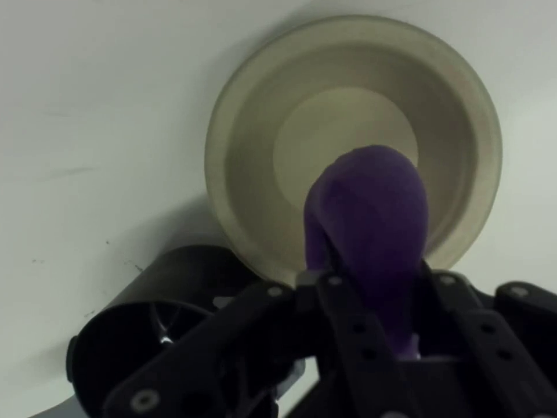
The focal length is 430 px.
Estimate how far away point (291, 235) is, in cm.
26.1
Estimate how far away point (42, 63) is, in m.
0.254
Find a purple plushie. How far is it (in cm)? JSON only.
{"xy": [365, 215], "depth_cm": 14.5}
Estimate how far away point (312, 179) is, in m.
0.264
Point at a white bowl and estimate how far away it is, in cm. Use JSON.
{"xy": [358, 82], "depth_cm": 24.2}
